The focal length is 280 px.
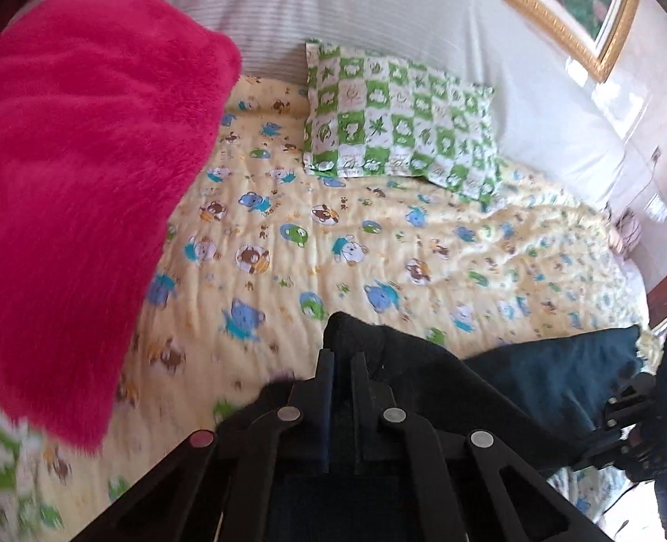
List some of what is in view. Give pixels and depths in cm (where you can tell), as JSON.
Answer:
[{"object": "green-and-white checked pillow", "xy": [393, 120], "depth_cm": 35.0}, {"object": "fluffy pink pillow", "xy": [85, 183]}, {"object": "dark pants", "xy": [530, 373], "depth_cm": 22.9}, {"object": "yellow cartoon-print bedspread", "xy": [347, 234], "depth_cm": 30.6}]

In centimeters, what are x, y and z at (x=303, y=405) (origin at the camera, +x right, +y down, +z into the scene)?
(-1.0, 4.2, 8.2)

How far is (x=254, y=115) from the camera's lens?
0.400 meters

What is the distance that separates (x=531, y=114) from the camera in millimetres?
447

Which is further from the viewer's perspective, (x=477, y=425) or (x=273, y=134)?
(x=273, y=134)

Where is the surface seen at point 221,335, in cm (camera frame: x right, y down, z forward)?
(-9.1, 5.1, 21.5)

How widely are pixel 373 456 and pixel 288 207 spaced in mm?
279

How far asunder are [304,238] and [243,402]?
16.8cm

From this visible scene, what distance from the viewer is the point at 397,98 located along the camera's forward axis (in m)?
0.346

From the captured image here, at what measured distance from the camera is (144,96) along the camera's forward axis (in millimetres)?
176

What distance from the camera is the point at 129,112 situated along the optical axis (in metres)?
0.162

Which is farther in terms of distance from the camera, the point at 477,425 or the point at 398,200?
the point at 398,200

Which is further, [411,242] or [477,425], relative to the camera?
[411,242]

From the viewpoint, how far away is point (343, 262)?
11.34 inches

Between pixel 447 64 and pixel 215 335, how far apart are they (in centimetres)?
53.0

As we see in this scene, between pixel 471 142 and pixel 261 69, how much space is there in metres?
0.363

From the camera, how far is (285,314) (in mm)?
243

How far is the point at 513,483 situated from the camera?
1.83 inches
